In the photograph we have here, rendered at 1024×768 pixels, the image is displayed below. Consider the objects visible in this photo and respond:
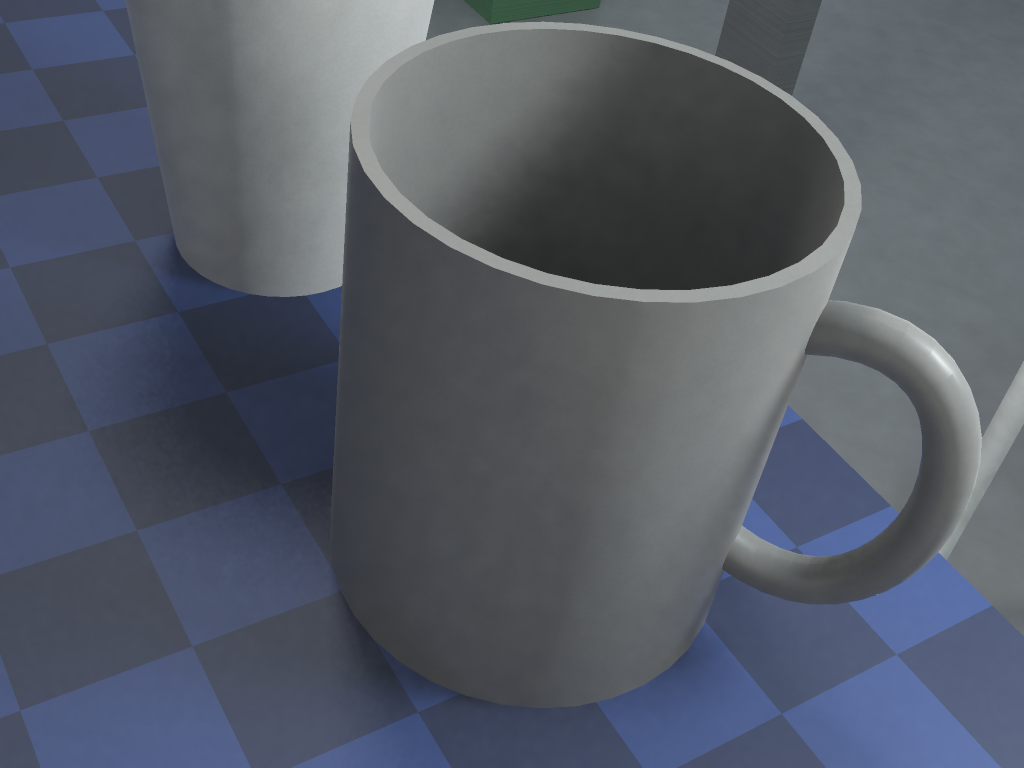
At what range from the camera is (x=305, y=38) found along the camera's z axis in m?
0.282

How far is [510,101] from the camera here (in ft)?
0.837

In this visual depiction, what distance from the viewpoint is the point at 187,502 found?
28.3 centimetres

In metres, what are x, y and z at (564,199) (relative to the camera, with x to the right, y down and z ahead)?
(0.012, -0.041, 0.274)

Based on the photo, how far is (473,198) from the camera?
0.268 m

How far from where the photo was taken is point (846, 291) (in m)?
1.938

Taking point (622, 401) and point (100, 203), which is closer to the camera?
point (622, 401)

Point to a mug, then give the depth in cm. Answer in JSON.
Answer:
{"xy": [586, 409], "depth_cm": 19.9}

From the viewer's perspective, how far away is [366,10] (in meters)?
0.283

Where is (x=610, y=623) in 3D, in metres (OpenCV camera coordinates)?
(0.019, 0.046, 0.239)

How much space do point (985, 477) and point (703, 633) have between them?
108.1 centimetres

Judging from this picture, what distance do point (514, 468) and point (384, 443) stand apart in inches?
1.13

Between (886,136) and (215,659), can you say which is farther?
(886,136)

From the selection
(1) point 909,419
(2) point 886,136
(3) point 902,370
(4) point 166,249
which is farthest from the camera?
(2) point 886,136

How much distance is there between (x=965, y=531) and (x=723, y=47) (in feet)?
2.595

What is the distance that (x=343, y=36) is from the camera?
285 millimetres

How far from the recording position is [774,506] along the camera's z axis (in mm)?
307

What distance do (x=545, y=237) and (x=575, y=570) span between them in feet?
0.288
